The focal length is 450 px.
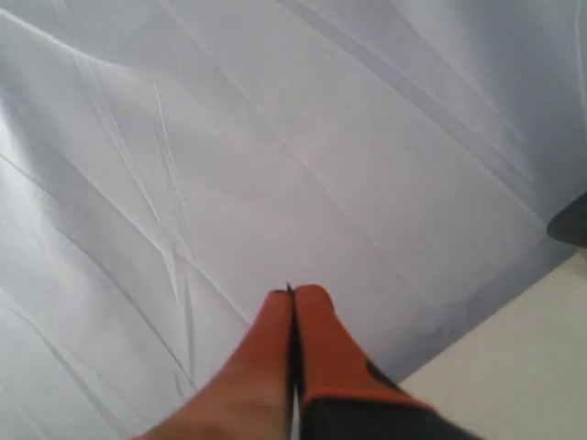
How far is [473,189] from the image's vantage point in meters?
0.692

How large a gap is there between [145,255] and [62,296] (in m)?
0.159

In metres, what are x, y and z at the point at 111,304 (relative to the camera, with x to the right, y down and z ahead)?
(-0.301, 0.174, 0.759)

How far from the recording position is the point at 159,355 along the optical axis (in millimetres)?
768

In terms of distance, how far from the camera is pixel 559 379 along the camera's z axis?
1.575ft

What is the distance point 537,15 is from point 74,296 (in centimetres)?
83.7

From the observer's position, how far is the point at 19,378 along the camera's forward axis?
0.786 metres

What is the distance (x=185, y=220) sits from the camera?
0.732m

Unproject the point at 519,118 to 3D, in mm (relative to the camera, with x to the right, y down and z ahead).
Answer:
(335, -121, 673)

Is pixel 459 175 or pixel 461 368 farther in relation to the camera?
pixel 459 175

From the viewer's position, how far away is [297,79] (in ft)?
2.263

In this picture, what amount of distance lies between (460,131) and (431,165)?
0.065 metres

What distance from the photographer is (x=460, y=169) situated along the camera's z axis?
0.689 m

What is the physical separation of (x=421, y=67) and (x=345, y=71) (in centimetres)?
11.2

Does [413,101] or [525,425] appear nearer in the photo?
[525,425]

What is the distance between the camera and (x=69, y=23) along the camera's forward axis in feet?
2.327

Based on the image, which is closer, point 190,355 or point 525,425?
point 525,425

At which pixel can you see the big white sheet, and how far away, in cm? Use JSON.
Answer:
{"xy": [276, 137], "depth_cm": 70.4}
